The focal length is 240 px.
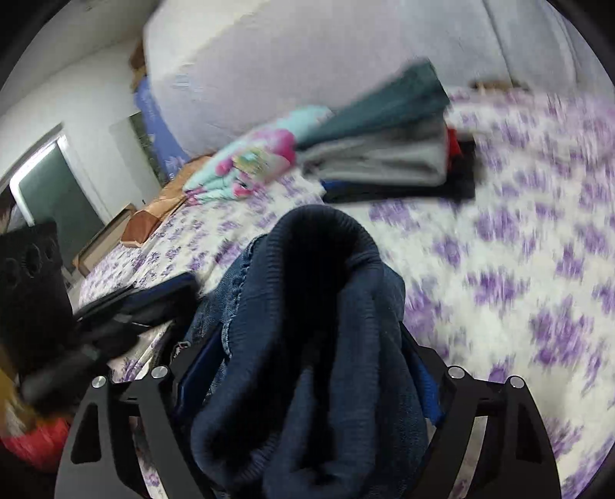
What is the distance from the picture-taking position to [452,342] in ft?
0.530

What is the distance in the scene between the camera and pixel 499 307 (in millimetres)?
158

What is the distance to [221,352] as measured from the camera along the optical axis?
0.091m

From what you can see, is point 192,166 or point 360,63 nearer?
point 360,63

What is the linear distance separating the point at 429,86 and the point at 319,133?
0.620ft

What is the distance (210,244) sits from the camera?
1.442 feet

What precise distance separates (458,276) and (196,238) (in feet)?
1.656

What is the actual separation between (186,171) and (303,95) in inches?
23.81

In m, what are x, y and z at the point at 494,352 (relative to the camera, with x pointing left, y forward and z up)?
(-0.149, 0.136, -0.072)

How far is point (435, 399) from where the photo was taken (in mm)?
62

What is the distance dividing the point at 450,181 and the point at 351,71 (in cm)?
51.5

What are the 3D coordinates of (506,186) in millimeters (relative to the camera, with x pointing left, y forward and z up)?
(-305, 256, 116)

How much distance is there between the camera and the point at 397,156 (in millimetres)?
271

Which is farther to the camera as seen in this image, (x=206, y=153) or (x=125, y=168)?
(x=125, y=168)

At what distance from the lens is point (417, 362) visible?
0.078m

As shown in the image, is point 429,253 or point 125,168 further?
point 125,168

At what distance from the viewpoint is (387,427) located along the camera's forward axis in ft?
0.207
